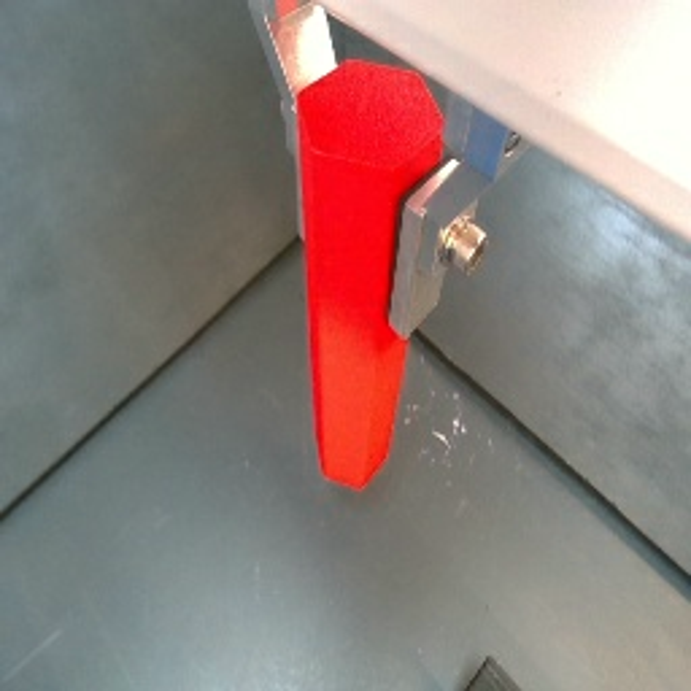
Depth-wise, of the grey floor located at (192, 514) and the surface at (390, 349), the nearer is the surface at (390, 349).
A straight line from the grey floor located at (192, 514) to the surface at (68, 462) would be 91 millimeters long.
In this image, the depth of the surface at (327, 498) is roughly 276 millimeters.
